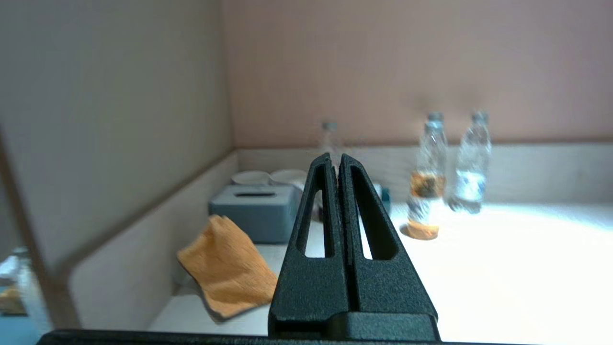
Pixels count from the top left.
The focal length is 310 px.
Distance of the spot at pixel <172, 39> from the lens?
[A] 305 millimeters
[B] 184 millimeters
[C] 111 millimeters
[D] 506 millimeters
D
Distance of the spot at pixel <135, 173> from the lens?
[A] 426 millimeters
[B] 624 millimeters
A
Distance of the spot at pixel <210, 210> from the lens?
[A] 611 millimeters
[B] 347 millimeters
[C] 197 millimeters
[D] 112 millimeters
A
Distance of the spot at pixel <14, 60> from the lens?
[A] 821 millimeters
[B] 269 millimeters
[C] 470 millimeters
B
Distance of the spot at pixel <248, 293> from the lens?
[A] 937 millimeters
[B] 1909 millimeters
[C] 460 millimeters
C
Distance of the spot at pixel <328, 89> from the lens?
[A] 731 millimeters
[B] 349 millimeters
A
